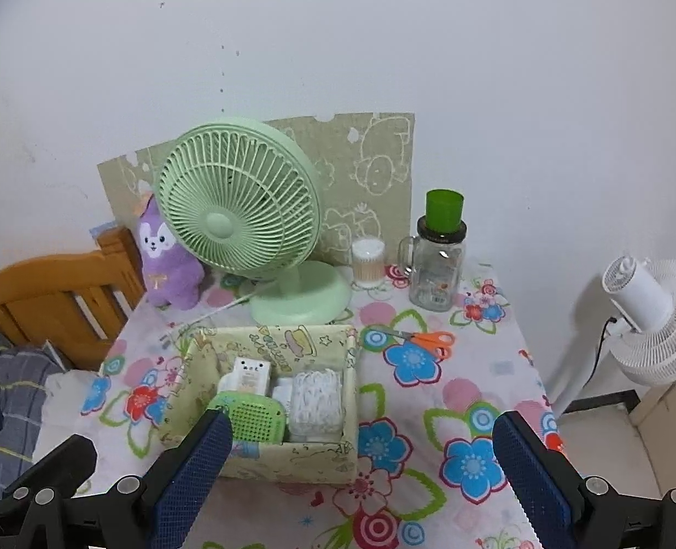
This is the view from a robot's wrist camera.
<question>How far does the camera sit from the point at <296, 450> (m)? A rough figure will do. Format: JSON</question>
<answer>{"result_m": 0.26}</answer>
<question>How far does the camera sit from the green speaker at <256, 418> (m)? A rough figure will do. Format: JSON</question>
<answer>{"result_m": 0.33}</answer>
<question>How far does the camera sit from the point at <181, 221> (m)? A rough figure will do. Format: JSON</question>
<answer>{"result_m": 0.37}</answer>
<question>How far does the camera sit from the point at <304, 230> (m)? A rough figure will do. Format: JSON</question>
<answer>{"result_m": 0.38}</answer>
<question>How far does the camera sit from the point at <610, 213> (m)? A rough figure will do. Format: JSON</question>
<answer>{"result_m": 0.53}</answer>
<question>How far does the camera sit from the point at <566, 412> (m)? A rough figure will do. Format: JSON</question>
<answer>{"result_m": 1.02}</answer>
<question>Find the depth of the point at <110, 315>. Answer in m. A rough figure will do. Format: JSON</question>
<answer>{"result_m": 0.71}</answer>
